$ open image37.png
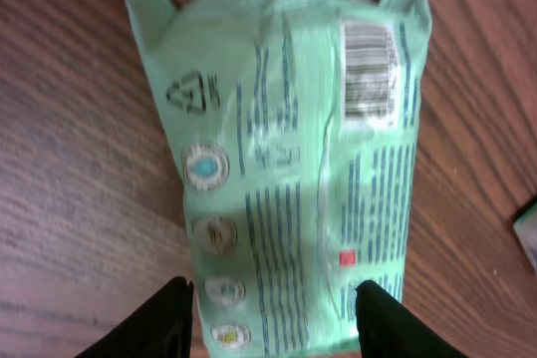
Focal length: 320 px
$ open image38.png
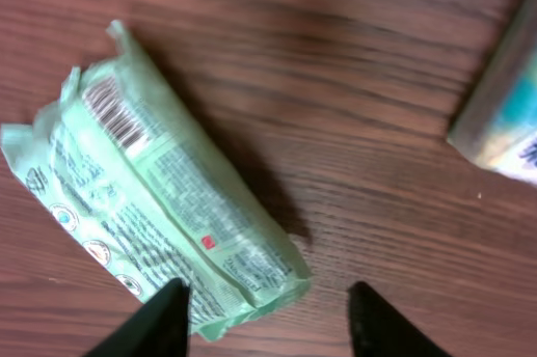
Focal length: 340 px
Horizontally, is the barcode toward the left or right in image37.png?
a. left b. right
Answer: b.
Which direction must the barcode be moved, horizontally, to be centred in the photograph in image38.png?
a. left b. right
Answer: b.
